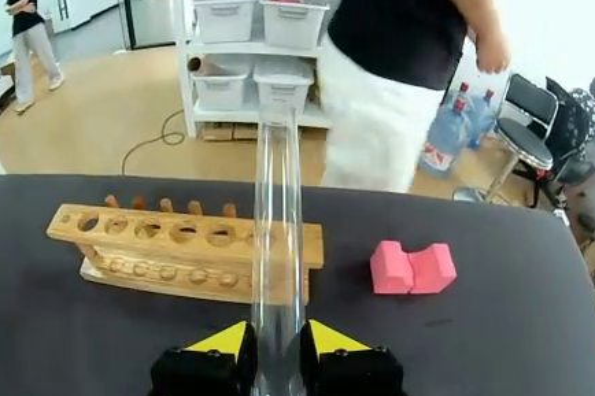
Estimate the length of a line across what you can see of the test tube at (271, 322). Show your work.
True size: about 1.8 cm
Endpoints: (252, 322), (302, 322)
Size in the image = 302 - 252 = 50 px
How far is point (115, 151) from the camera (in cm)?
152.3
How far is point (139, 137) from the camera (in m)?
1.606
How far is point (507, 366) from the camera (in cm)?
22.8
